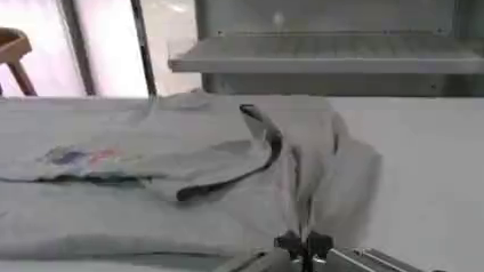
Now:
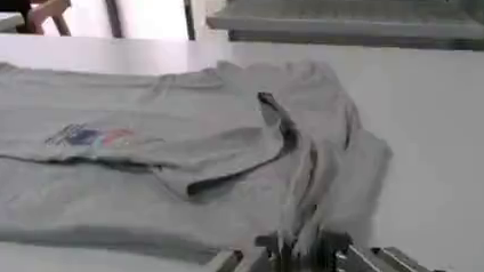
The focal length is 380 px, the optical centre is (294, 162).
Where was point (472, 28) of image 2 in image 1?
[471, 61]
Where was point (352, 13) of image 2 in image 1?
[335, 48]
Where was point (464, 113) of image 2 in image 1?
out of view
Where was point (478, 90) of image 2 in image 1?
out of view
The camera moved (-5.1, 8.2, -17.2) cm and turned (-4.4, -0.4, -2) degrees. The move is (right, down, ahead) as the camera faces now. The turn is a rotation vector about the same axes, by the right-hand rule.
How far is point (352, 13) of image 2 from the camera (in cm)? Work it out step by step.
In image 1: (335, 48)
Lens distortion: small
With the camera's turn undone = (335, 48) rotated by (4.4, 0.4, 2) degrees = (343, 17)
Parallax in x = 343 - 352 = -9 px, too small to triangulate
Depth ≈ 130.0 cm
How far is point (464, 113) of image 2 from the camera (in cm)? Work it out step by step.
In image 1: out of view, so can't triangulate
Depth ≈ 45.4 cm
